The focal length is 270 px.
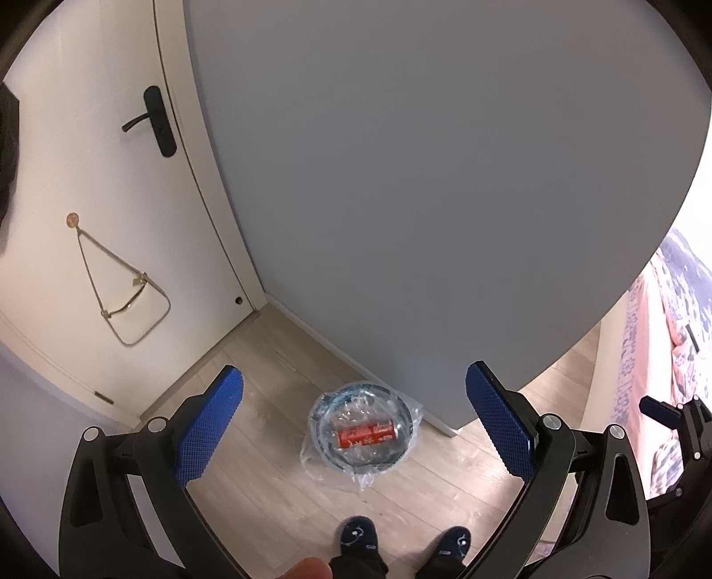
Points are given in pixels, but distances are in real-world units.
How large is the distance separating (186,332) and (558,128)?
3.772 feet

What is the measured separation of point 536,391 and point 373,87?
116.5 cm

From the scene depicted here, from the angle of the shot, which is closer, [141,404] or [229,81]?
[229,81]

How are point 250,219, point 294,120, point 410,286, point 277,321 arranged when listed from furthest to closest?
point 277,321
point 250,219
point 410,286
point 294,120

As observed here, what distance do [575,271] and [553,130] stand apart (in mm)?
165

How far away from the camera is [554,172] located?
0.201m

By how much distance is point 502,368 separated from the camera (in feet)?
1.470

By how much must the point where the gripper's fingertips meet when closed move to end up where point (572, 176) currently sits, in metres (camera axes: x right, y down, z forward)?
(0.216, -0.150, 0.056)

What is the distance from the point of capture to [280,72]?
322 millimetres

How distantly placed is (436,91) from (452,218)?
16.6 cm

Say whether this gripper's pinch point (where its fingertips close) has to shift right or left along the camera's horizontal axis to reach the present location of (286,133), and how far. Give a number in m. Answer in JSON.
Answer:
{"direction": "left", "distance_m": 0.121}

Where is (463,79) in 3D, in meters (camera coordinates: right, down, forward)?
(0.110, -0.216, 0.197)

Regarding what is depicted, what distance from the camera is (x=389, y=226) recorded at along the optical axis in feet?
1.384

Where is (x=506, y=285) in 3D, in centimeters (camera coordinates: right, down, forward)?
(21.0, -1.0, 33.9)

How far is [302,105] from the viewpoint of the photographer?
13.92 inches

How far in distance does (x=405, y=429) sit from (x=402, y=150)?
58.2 centimetres

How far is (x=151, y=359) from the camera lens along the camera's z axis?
79.6 cm

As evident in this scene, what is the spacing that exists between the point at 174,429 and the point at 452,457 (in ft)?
3.170

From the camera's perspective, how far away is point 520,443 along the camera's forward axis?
0.064m

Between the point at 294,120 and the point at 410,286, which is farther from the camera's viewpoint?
the point at 410,286

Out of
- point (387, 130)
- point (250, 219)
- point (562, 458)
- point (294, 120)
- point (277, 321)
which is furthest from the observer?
point (277, 321)

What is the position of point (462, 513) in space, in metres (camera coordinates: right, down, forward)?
(0.359, 0.734, 0.639)

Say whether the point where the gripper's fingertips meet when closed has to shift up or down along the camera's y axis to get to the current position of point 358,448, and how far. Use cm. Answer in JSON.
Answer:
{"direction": "down", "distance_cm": 33.5}

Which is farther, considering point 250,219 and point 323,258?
point 250,219

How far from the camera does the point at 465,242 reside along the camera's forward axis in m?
0.343

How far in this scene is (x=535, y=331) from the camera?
0.345 m

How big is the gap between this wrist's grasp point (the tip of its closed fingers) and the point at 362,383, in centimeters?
56.7
